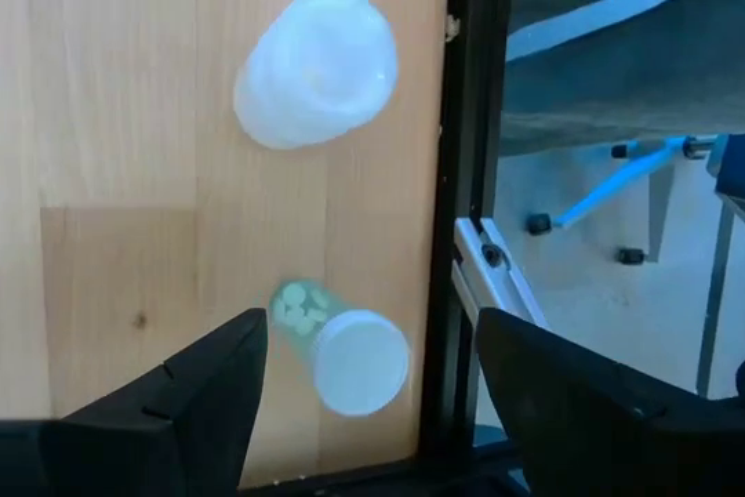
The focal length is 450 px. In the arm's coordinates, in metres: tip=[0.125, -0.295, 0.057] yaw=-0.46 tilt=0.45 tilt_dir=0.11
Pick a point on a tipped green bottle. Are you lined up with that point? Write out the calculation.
Tipped green bottle: pixel (338, 345)
Spot straight below the gripper: (363, 326)
Offset right in the picture ≈ -0.007 m
Offset up in the picture ≈ -0.004 m
Picture right, in the arm's axes = (cos(yaw), sin(yaw)) = (cos(-0.46), sin(-0.46)) = (0.896, -0.444)
Picture up, in the arm's axes = (-sin(yaw), cos(yaw)) = (0.444, 0.896)
Move = offset right * picture right + offset up * picture up = -0.007 * (0.896, -0.444) + (-0.004) * (0.444, 0.896) = (-0.008, 0.000) m
Target = tip + move = (0.125, -0.295) + (-0.008, 0.000) = (0.117, -0.295) m
Distance to move = sqrt((-0.008)^2 + 0.000^2) = 0.008 m
Lined up (within 0.02 m)? 0.008 < 0.02, so yes
